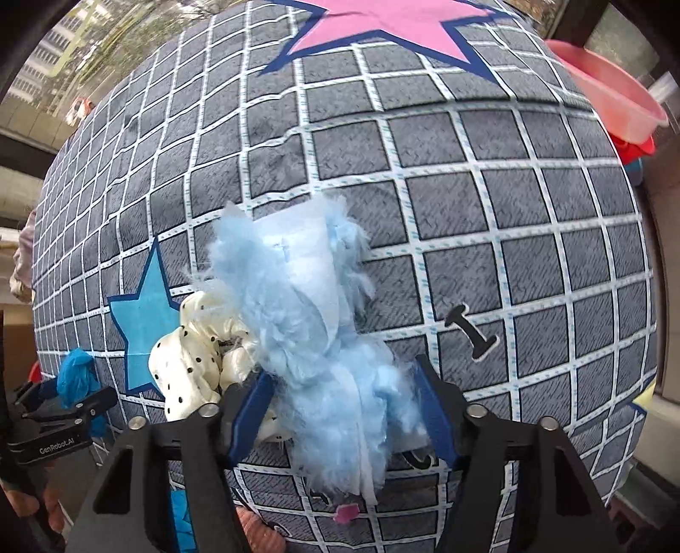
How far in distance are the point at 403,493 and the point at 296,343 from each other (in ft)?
0.37

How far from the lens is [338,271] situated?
0.10 m

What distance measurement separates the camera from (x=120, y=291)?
153 mm

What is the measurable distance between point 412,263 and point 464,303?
32 mm

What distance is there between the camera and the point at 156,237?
0.15 metres

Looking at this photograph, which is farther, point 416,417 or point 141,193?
point 141,193

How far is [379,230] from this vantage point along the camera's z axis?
121 mm

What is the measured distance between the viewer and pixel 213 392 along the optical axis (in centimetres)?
9.0

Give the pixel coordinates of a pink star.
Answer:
[382, 25]

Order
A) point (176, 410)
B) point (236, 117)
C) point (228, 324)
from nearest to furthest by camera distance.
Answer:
point (176, 410) < point (228, 324) < point (236, 117)

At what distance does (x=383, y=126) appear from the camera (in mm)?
122

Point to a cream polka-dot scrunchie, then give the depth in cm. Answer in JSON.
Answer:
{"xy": [191, 365], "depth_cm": 8.8}

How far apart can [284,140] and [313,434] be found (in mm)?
149

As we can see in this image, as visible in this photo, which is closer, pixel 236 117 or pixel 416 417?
pixel 416 417

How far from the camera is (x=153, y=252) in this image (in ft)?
0.48

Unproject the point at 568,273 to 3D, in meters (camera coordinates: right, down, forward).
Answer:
(0.123, -0.009, 0.104)

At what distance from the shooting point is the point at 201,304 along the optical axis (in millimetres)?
112

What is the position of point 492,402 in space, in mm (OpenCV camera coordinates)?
(77, 58, 110)

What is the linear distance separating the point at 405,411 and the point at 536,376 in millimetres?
79

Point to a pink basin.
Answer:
[607, 93]
